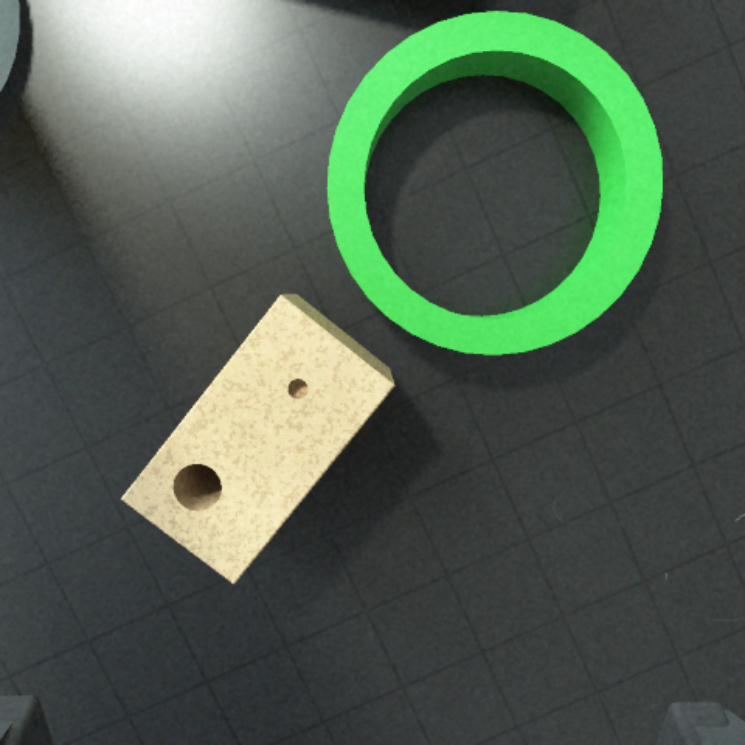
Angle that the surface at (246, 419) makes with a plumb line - 90°
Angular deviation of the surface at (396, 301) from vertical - 90°
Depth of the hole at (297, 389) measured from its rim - 5 mm
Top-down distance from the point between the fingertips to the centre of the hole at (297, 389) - 42 mm
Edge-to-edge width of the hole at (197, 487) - 13 mm
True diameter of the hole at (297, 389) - 6 mm
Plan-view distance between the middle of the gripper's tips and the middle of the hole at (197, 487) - 46 mm
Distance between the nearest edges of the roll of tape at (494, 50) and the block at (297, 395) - 13 mm
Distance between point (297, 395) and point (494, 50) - 112 mm
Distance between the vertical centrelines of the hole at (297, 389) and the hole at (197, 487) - 39 mm
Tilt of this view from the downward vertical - 6°
